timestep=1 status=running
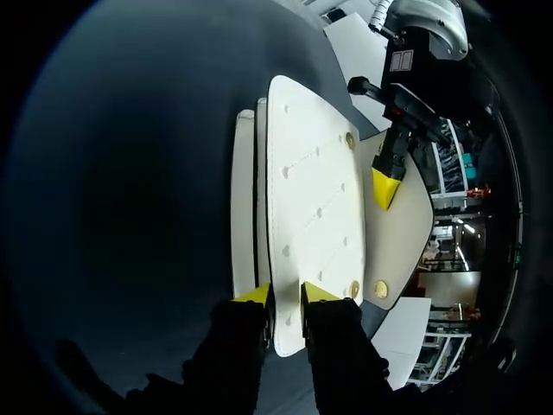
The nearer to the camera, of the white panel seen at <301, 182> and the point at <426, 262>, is the white panel seen at <301, 182>.
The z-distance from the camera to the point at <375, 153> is 18.2 cm.
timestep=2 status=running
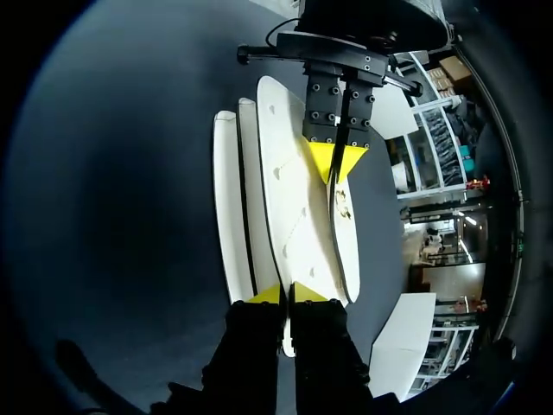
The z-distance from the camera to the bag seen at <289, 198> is 11.9 cm.
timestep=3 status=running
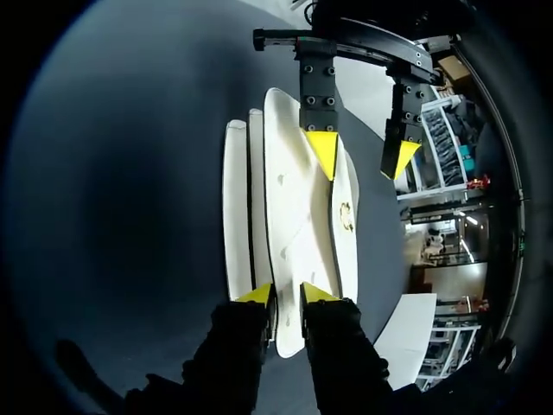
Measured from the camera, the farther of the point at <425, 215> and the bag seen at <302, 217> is the point at <425, 215>.
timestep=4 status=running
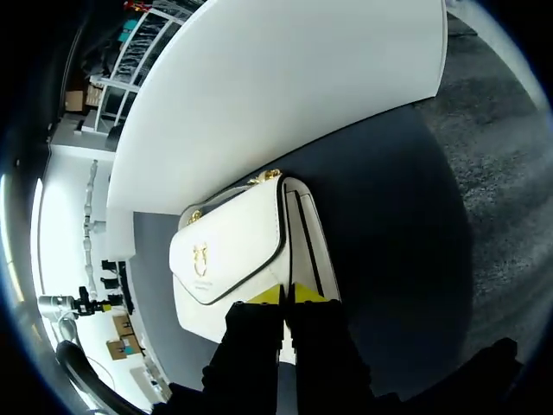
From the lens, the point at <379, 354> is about 11.5 cm away.
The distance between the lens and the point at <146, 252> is 45.9 cm.
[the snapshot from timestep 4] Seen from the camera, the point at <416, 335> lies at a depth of 10.0 cm.
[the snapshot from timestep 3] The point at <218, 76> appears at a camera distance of 15.4 cm.
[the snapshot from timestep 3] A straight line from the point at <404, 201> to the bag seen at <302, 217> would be 248.8 cm long.
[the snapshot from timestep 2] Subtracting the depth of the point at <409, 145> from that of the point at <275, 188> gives -188.2 cm.
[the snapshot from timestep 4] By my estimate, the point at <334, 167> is 15.4 cm from the camera.
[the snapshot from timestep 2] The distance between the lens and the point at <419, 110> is 172.4 cm.
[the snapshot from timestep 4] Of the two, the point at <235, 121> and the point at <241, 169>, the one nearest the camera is the point at <235, 121>.
